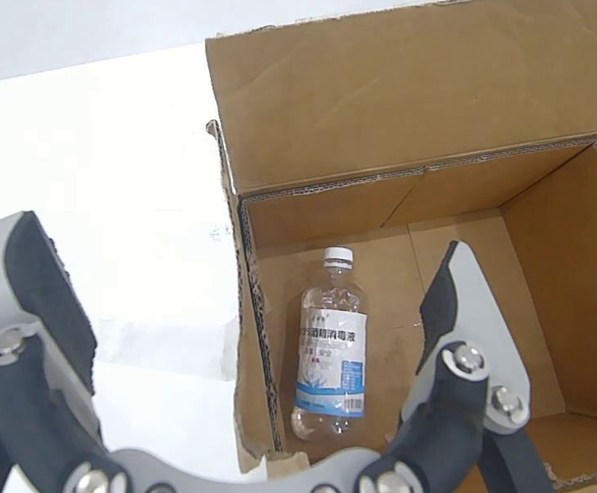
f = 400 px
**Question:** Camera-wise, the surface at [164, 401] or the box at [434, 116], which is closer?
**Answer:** box at [434, 116]

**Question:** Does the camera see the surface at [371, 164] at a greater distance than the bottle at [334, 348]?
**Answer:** no

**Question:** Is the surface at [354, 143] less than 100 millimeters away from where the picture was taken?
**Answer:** no

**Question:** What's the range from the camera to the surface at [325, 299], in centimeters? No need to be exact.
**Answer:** 38

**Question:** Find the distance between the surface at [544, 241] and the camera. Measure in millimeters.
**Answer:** 422

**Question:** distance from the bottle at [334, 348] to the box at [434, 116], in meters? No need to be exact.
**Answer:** 0.21

